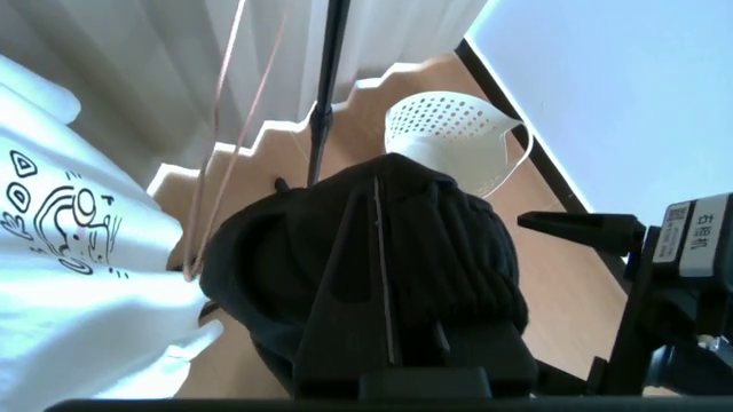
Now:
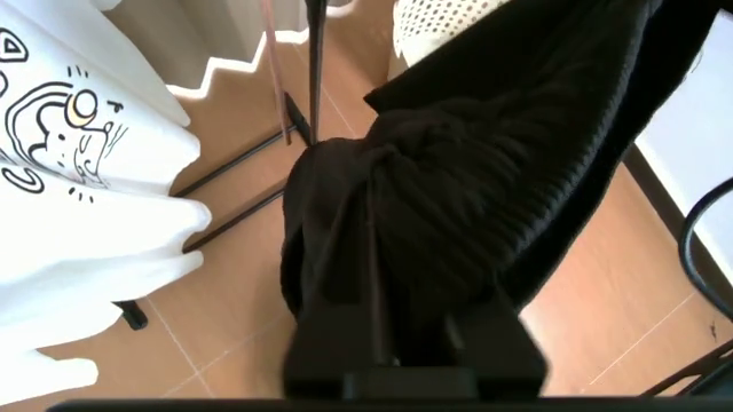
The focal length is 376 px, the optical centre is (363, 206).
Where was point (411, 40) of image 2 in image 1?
[401, 137]
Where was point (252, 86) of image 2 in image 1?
[249, 170]
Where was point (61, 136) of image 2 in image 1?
[75, 236]
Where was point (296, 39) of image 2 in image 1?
[293, 128]
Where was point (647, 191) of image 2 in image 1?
[622, 285]
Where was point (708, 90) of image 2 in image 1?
[665, 199]
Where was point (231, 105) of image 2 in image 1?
[228, 187]
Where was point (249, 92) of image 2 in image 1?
[245, 175]
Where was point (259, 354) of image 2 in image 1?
out of view
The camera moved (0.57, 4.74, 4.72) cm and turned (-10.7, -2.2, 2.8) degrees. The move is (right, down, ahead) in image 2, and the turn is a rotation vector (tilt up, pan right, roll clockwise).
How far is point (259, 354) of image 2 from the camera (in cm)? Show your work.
Match in image 1: out of view, so can't triangulate
Depth by eye: about 117.9 cm
